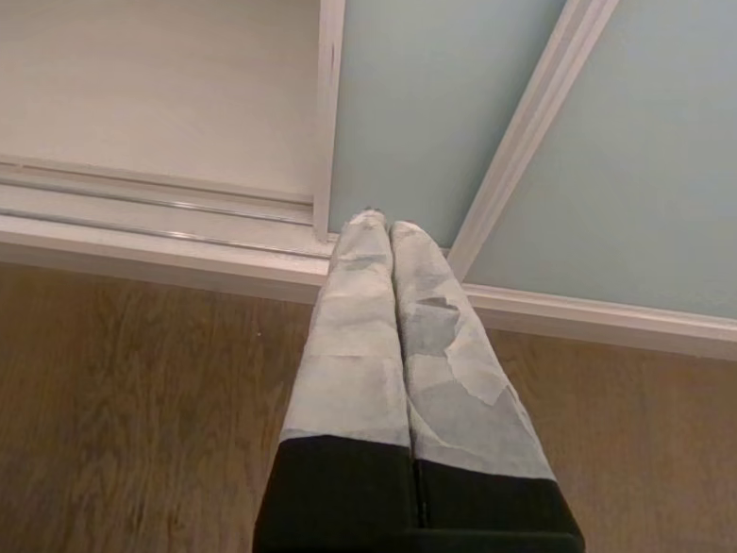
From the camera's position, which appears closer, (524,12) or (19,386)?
(524,12)

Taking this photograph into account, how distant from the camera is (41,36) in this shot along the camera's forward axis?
30.77 inches

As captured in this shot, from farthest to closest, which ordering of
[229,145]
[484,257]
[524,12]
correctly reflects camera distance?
[229,145] → [484,257] → [524,12]

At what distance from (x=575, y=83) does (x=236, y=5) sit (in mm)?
596

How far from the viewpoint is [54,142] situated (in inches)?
28.26

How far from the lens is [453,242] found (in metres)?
0.675

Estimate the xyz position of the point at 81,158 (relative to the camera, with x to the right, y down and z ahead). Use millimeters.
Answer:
(-348, -144, 713)

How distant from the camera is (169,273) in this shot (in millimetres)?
723

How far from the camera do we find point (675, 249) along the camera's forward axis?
586mm

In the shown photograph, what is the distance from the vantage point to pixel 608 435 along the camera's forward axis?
723 mm

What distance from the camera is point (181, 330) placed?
71.9cm

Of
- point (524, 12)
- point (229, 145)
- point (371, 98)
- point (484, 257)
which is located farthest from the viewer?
point (229, 145)

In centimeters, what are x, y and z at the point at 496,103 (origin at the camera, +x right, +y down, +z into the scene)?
(10.0, -13.6, 48.5)

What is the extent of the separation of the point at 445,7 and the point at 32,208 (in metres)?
0.534

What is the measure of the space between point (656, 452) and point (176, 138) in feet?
2.231

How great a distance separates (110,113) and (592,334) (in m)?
0.653

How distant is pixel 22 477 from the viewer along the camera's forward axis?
2.065 feet

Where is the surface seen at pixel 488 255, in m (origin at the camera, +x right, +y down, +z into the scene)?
(0.120, -0.022, 0.625)

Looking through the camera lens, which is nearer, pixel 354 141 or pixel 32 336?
pixel 354 141

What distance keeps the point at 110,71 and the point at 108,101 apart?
49 millimetres

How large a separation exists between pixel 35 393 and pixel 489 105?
1.884 ft

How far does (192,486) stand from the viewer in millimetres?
648

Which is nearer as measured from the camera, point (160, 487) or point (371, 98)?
point (371, 98)
